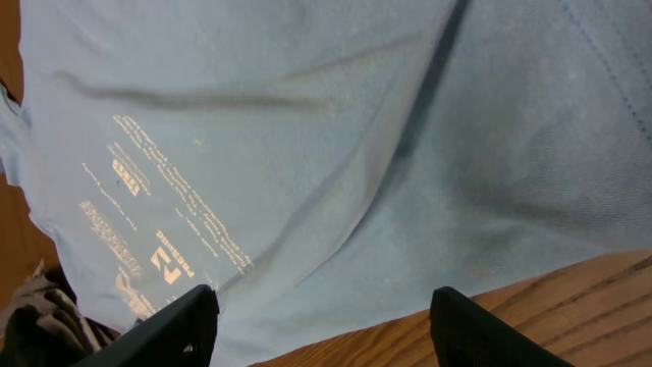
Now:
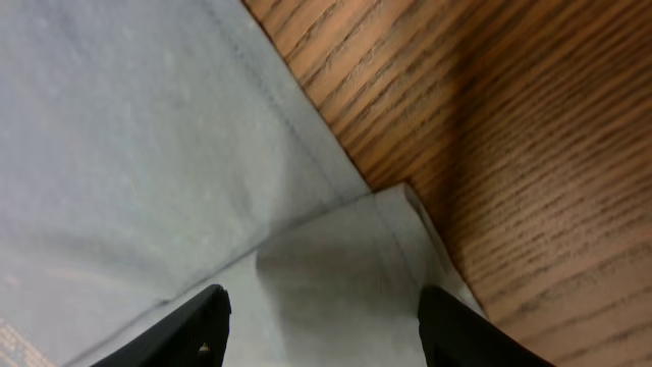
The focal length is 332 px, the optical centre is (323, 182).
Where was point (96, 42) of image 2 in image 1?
[249, 83]
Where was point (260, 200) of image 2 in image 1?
[348, 172]
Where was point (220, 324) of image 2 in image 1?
on the gripper
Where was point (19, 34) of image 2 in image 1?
[211, 85]
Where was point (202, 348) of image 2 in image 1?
on the gripper
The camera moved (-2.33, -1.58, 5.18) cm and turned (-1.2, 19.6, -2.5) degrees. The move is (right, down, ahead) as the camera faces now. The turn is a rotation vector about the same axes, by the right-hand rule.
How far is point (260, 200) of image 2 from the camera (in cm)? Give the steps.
In image 1: (348, 172)
Lens distortion: small
Without the rotation = (348, 172) rotated by (1.2, -19.6, 2.5) degrees = (233, 163)
Shift in y = 163 - 200 = -37 px
Pixels from centre = 163 - 182 = -19 px
Depth = (focal length × move down - pixels from centre × move ahead) / shift = (332 × (-1.58) - (-19) × 5.18) / (-37) = (-524.56 - (-98.42)) / (-37) = -426.14 / (-37) = 11.5 cm
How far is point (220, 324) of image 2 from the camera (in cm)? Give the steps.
In image 1: it moves with the camera, so can't triangulate
Depth by eye ≈ 8.8 cm
